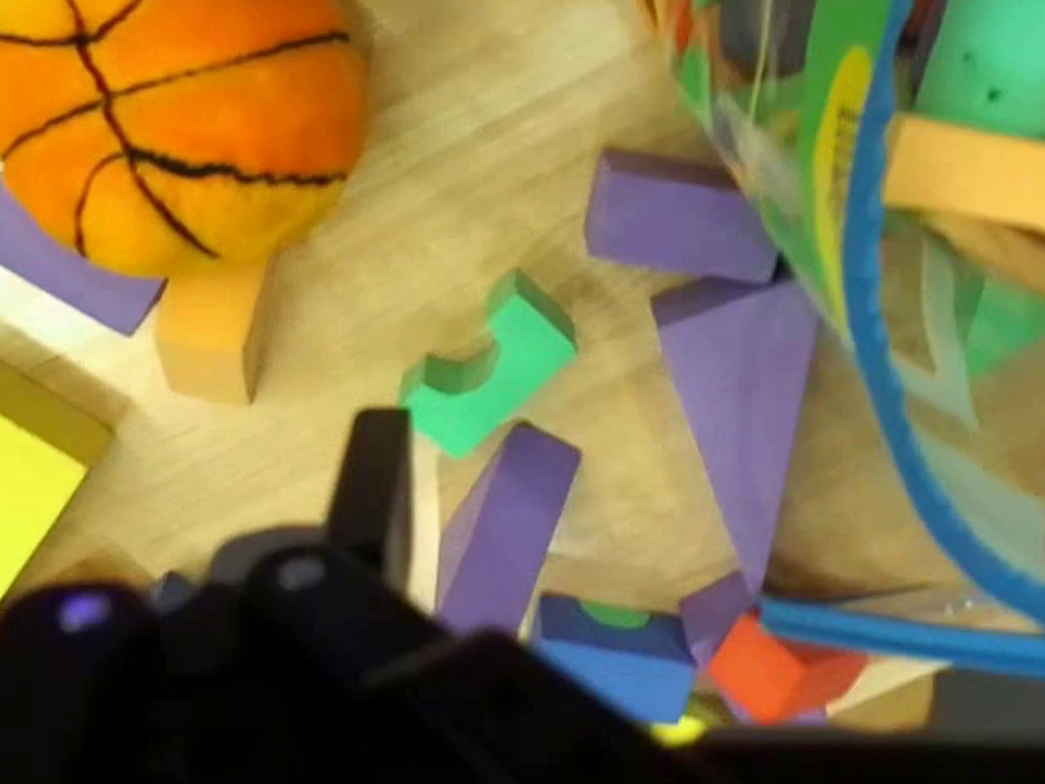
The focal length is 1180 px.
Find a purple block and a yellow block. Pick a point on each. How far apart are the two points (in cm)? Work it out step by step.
Purple block: at (132, 294), depth: about 47.3 cm
Yellow block: at (210, 334), depth: about 47.1 cm
Offset in the image plane: about 3.6 cm
Depth offset = 47.3 - 47.1 = 0.2 cm
Straight-line distance = sqrt(offset in the image plane^2 + depth offset^2) = sqrt(3.6^2 + 0.2^2) = 3.6 cm
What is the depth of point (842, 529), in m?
0.56
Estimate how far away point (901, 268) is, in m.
0.36
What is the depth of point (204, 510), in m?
0.56
